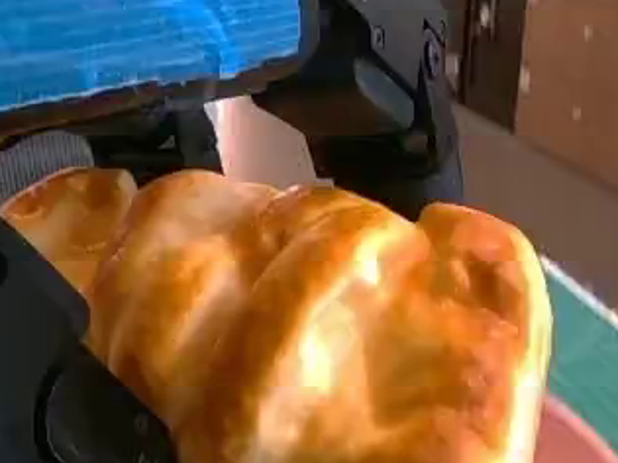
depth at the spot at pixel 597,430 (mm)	362
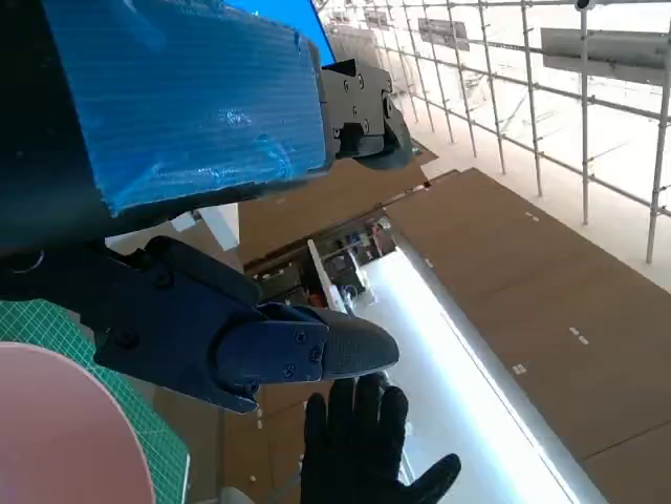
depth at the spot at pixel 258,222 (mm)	4093
